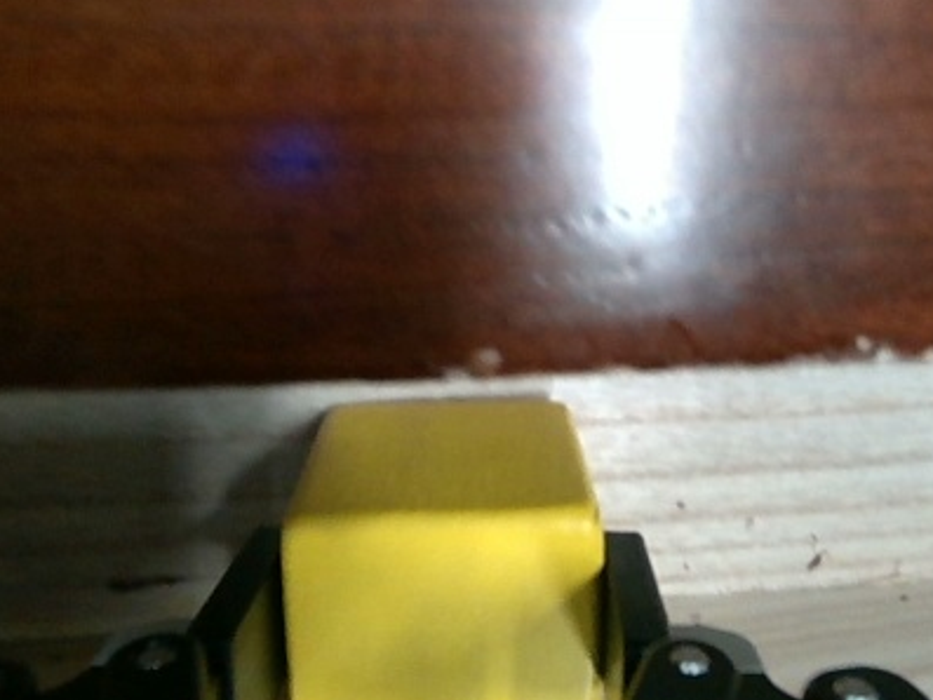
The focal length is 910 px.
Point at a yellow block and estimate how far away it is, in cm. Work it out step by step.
Location: (442, 529)
Endpoints: (286, 602), (596, 589)
Size in the image = √((596 − 286)² + (602 − 589)²) = 310 px
True size ≈ 4.7 cm
Distance from the camera = focal length × true size ÷ size in the image = 910 × 4.7 ÷ 310 = 13.8 cm
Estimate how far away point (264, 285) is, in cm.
8.8
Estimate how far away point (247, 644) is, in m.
0.131
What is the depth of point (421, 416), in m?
0.178
